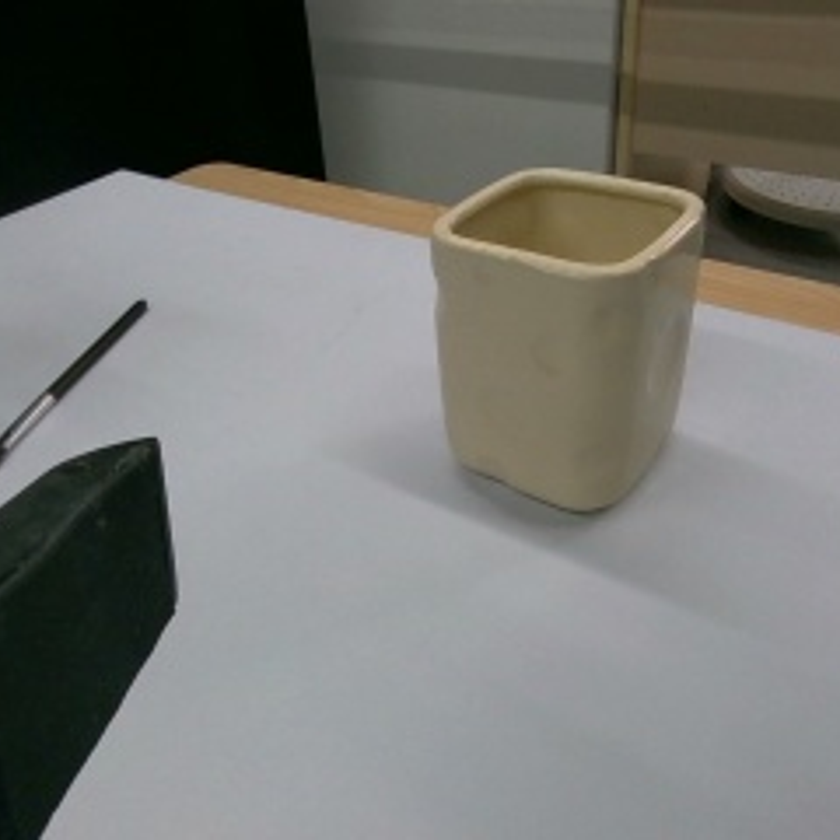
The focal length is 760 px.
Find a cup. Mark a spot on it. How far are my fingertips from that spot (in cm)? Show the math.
Where the fingertips would meet: at (506, 463), depth ≈ 11.2 cm
Cup: at (565, 330), depth ≈ 24.4 cm
Ahead = object depth − fingertip depth = 24.4 − 11.2 = 13.2 cm
Right of the fingertips ≈ 2.9 cm
Down from the fingertips ≈ -3.5 cm
Straight-line distance = √(ahead² + right² + down²) = √(13.2² + 2.9² + (-3.5)²) = 14.0 cm
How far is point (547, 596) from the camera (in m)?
0.27
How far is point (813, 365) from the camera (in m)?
0.37
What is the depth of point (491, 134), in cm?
159.7
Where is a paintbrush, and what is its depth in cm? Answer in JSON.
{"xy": [68, 383], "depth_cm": 39.9}
